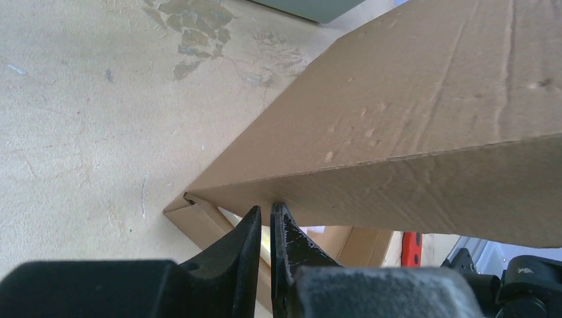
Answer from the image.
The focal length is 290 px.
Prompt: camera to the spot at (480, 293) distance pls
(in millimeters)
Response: 411 millimeters

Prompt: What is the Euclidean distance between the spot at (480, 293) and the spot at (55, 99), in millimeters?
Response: 547 millimeters

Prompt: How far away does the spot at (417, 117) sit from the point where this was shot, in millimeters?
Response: 99 millimeters

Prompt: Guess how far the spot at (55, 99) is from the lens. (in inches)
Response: 7.7 inches

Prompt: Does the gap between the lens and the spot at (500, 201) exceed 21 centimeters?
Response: no

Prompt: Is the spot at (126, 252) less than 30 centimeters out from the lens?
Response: yes

